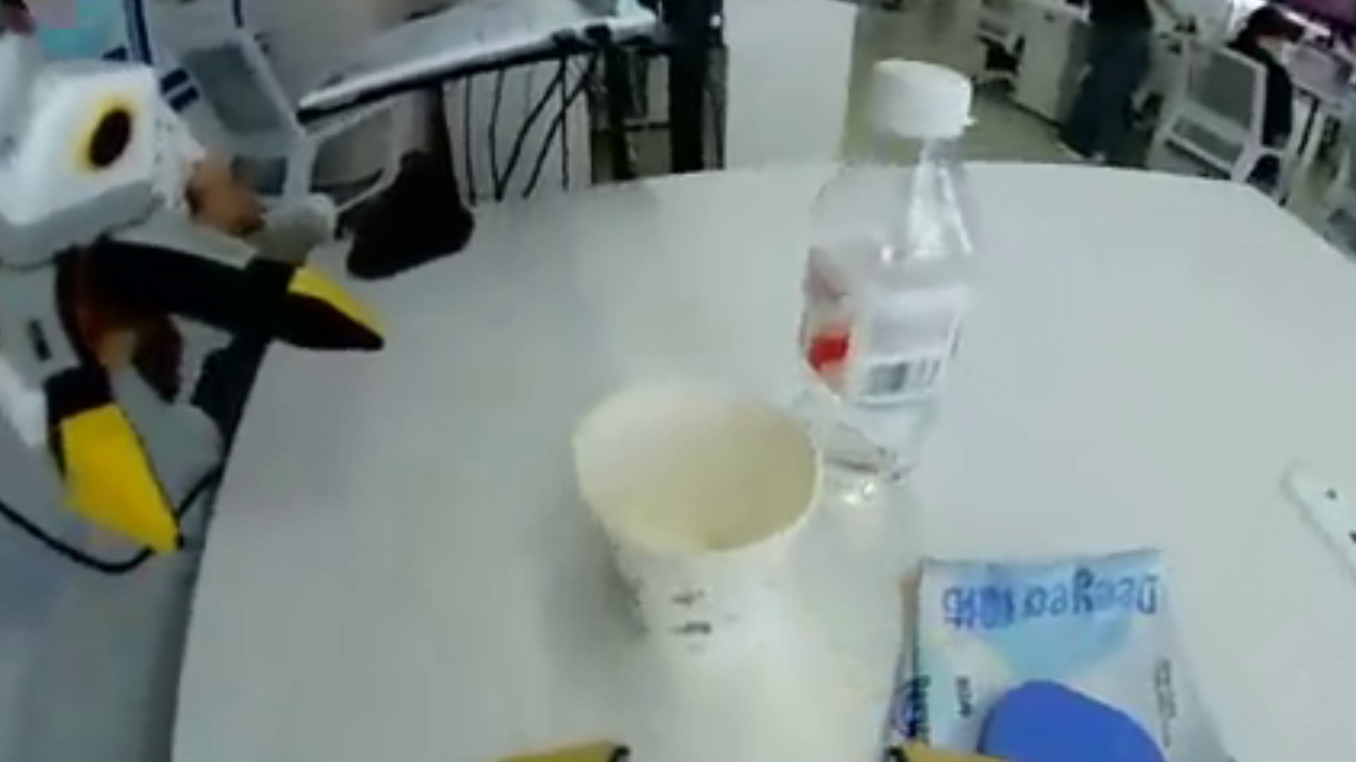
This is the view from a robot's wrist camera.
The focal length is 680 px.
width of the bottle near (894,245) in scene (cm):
5.5
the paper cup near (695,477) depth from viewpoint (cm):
22.3
